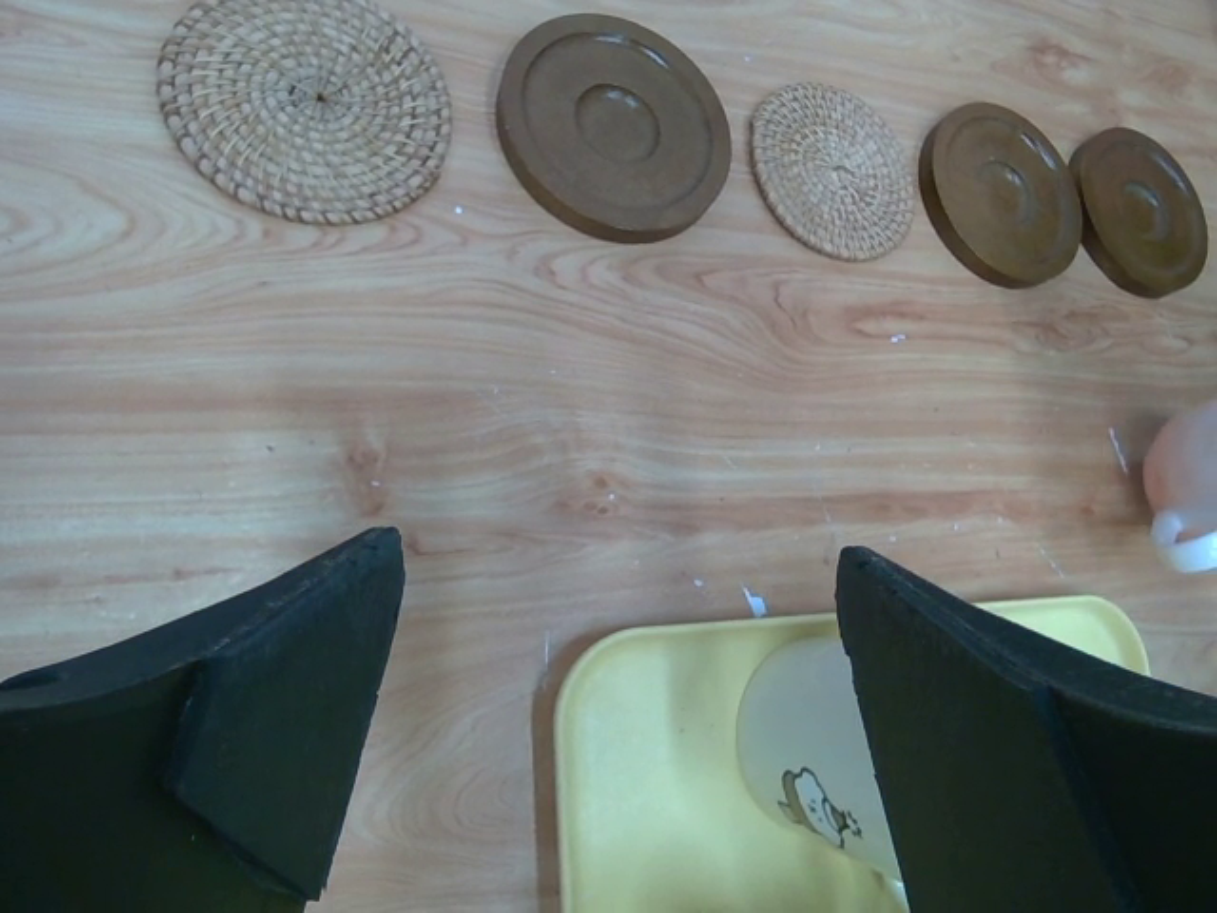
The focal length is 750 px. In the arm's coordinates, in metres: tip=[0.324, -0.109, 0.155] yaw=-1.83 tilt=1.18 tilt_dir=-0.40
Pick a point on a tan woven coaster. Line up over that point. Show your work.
Tan woven coaster: pixel (307, 105)
Spot straight below the gripper: (493, 610)
Error right in the picture ≈ -0.090 m
Error up in the picture ≈ 0.189 m
Picture right, in the arm's axes = (cos(yaw), sin(yaw)) = (cos(-1.83), sin(-1.83)) = (-0.256, -0.967)
Picture up, in the arm's axes = (-sin(yaw), cos(yaw)) = (0.967, -0.256)
Move = error right · picture right + error up · picture up = -0.090 · (-0.256, -0.967) + 0.189 · (0.967, -0.256) = (0.206, 0.039) m
Goal = tip + move = (0.324, -0.109) + (0.206, 0.039) = (0.530, -0.070) m
Distance to move = √(0.206² + 0.039²) = 0.210 m
Lined up before the move (within 0.02 m)? 0.210 ≥ 0.02, so no
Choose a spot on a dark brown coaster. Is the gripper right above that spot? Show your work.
Dark brown coaster: pixel (615, 134)
Spot straight below the gripper: (493, 610)
Error right in the picture ≈ 0.036 m
Error up in the picture ≈ 0.211 m
Picture right, in the arm's axes = (cos(yaw), sin(yaw)) = (cos(-1.83), sin(-1.83)) = (-0.256, -0.967)
Picture up, in the arm's axes = (-sin(yaw), cos(yaw)) = (0.967, -0.256)
Move = error right · picture right + error up · picture up = 0.036 · (-0.256, -0.967) + 0.211 · (0.967, -0.256) = (0.195, -0.089) m
Goal = tip + move = (0.324, -0.109) + (0.195, -0.089) = (0.519, -0.198) m
Distance to move = √(0.195² + (-0.089)²) = 0.214 m
Lined up (within 0.02 m)? 0.214 ≥ 0.02, so no
